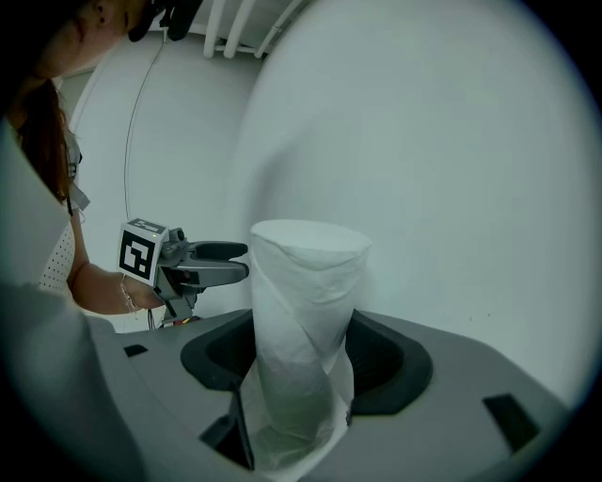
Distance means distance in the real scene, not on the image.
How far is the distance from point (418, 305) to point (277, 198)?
0.224 m

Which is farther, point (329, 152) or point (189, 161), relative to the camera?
point (189, 161)

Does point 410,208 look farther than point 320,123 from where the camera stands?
No

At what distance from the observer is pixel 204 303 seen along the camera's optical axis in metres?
0.559

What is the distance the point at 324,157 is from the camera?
13.7 cm

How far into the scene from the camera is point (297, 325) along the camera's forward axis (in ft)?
0.193

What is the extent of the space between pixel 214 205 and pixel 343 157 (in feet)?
3.266

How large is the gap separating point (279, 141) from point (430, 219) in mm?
270

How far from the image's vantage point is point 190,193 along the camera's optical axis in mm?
775

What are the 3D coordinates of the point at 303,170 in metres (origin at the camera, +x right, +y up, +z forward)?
(0.001, 0.089, 0.170)

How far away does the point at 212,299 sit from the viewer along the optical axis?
570 mm

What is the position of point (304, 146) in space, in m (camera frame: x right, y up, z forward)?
(0.002, 0.126, 0.169)

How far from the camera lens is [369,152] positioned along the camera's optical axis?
0.096 m

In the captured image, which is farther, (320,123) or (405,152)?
(320,123)

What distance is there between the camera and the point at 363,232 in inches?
4.02

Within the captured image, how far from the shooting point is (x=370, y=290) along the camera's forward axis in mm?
95

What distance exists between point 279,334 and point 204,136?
1.229 meters

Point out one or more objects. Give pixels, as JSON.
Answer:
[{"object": "toilet paper roll", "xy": [306, 310]}]
